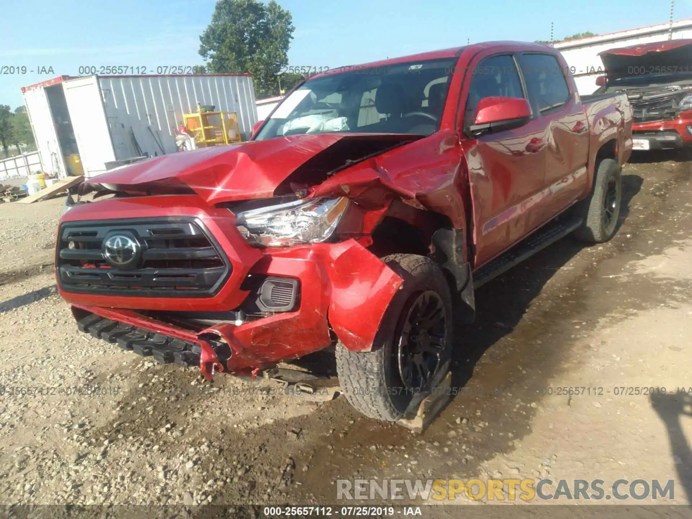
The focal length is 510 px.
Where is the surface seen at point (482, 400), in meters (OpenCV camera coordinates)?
(0.76, 0.79, 2.86)

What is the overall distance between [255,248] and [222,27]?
43340 mm

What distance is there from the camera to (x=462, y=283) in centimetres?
283

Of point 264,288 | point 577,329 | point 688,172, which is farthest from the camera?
point 688,172

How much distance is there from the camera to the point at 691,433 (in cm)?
244

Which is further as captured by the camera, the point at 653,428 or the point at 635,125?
the point at 635,125

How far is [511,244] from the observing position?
139 inches

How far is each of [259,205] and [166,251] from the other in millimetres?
455

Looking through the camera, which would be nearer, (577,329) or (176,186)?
(176,186)

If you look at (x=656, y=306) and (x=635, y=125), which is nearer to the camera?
(x=656, y=306)

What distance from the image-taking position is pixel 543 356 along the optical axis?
128 inches

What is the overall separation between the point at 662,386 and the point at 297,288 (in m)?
2.14

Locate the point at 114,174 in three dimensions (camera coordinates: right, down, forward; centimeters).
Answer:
(-117, -43, 257)

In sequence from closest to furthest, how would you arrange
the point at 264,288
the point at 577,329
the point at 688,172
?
1. the point at 264,288
2. the point at 577,329
3. the point at 688,172

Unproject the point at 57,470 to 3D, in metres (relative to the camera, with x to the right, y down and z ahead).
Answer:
(-1.44, 1.05, 2.54)

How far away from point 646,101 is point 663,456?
745 centimetres

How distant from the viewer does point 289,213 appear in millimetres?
2150

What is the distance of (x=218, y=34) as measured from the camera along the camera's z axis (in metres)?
40.8

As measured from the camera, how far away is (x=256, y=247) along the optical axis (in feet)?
7.20

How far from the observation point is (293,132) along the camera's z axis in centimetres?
362

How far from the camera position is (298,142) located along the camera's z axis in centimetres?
231

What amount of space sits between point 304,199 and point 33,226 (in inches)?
359

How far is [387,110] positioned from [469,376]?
1743 millimetres
